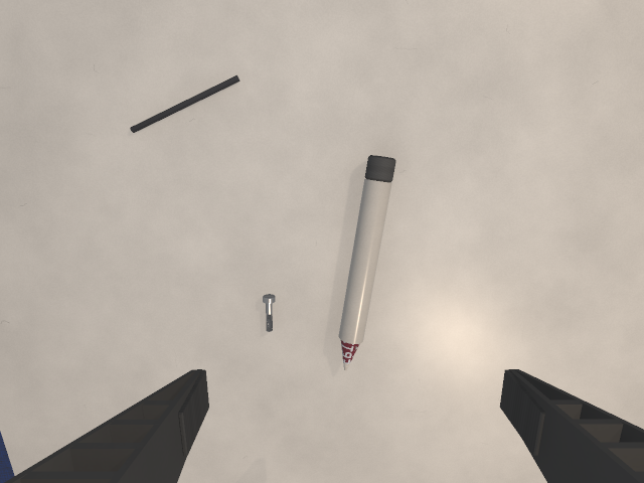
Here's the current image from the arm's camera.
**Question:** Depth of point (x=65, y=200) from the viewer, in metres? Return JSON.
**Answer:** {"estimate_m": 0.202}

**Question:** What distance is point (x=519, y=191) from the camera at, in metres? Return JSON.
**Answer:** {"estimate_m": 0.200}

**Question:** Tell me the distance between the camera and the marker near (x=365, y=254). (Unit: metres) Return JSON.
**Answer:** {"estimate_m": 0.193}

**Question:** What's the depth of the bolt near (x=269, y=310) in this frame, in metres? Return JSON.
**Answer:** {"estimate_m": 0.210}

**Question:** Where along the depth axis is point (x=309, y=87), counting from the camera, in metres? Return JSON.
**Answer:** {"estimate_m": 0.189}

**Question:** How far does point (x=356, y=285) lie from the point of view of this shot, in metres? Return JSON.
**Answer:** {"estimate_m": 0.197}

